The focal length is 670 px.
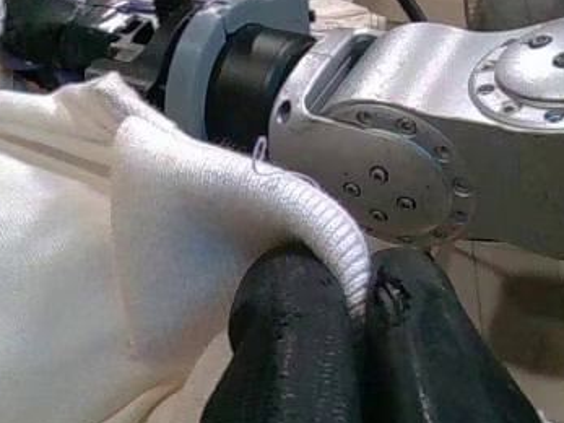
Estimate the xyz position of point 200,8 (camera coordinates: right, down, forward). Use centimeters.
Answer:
(-2.6, -6.5, 21.4)

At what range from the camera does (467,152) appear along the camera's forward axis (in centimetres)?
16.9

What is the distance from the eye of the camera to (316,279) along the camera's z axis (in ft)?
0.257

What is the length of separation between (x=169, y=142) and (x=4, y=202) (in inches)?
2.85

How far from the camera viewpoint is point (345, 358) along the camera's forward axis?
67 millimetres

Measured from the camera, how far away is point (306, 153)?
0.195 metres

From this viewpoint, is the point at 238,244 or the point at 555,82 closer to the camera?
the point at 238,244

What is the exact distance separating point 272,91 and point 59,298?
0.298 ft

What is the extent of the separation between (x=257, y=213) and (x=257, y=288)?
13mm

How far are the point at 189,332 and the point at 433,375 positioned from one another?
51 millimetres

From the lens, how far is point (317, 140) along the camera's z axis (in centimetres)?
19.0

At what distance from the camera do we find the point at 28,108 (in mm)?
162

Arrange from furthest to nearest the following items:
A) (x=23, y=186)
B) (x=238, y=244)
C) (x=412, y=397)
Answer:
(x=23, y=186) → (x=238, y=244) → (x=412, y=397)

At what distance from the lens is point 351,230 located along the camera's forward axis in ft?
0.272

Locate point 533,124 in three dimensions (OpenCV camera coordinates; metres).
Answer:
(0.060, -0.020, 0.156)

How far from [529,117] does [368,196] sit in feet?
0.170

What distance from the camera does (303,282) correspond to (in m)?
0.077

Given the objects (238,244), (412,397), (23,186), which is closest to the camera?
(412,397)

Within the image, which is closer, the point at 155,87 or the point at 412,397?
the point at 412,397

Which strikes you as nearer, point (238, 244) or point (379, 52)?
point (238, 244)

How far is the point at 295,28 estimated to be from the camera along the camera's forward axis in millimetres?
238

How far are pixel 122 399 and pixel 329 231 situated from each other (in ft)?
0.239

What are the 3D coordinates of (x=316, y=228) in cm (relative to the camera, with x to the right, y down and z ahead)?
(0.4, 0.2, 8.3)
